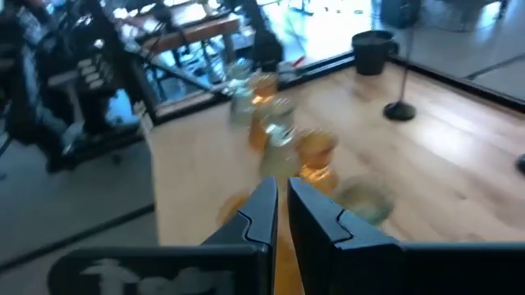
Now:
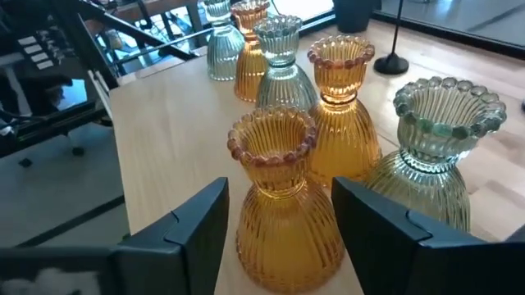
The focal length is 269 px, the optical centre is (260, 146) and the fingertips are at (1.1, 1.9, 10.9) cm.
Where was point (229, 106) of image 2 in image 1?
[243, 151]
